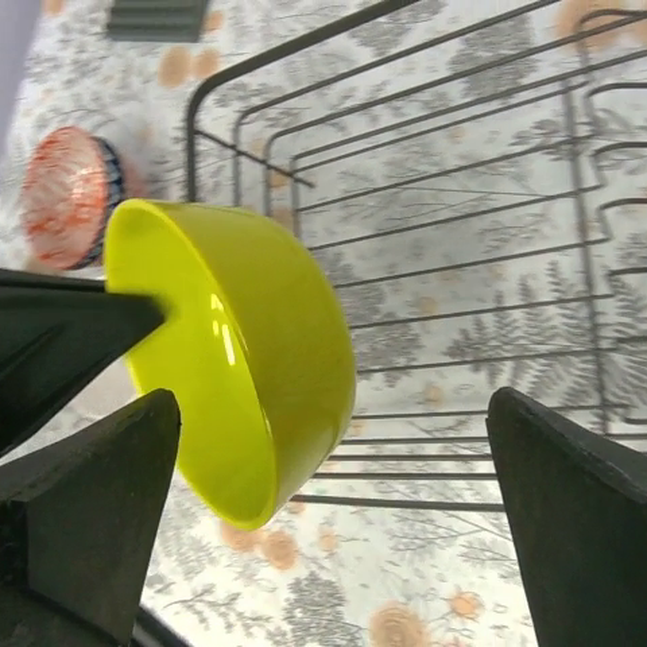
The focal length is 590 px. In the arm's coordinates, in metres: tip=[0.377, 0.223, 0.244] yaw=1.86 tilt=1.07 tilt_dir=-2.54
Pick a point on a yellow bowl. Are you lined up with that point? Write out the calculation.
Yellow bowl: pixel (248, 353)
Where the gripper would land if lowered vertically: (532, 398)
Gap right in the image ~ -0.017 m
Gap up in the image ~ 0.012 m
Image right, in the arm's axes = (cos(yaw), sin(yaw)) = (cos(1.86), sin(1.86)) = (-0.285, 0.958)
Image up, in the arm's axes = (-sin(yaw), cos(yaw)) = (-0.958, -0.285)
Move = gap right * image right + gap up * image up = -0.017 * (-0.285, 0.958) + 0.012 * (-0.958, -0.285) = (-0.007, -0.020) m
Target = tip + move = (0.377, 0.223) + (-0.007, -0.020) = (0.370, 0.203) m
Distance to move = sqrt((-0.007)**2 + (-0.020)**2) = 0.021 m
Lined up (within 0.02 m)? 0.021 >= 0.02, so no
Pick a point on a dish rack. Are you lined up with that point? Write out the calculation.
Dish rack: pixel (581, 188)
Where the gripper would land if lowered vertically: (532, 398)
Gap right in the image ~ 0.035 m
Gap up in the image ~ 0.126 m
Image right, in the arm's axes = (cos(yaw), sin(yaw)) = (cos(1.86), sin(1.86)) = (-0.285, 0.958)
Image up, in the arm's axes = (-sin(yaw), cos(yaw)) = (-0.958, -0.285)
Move = gap right * image right + gap up * image up = 0.035 * (-0.285, 0.958) + 0.126 * (-0.958, -0.285) = (-0.131, -0.002) m
Target = tip + move = (0.377, 0.223) + (-0.131, -0.002) = (0.246, 0.221) m
Distance to move = sqrt((-0.131)**2 + (-0.002)**2) = 0.131 m
Lined up (within 0.02 m)? 0.131 >= 0.02, so no
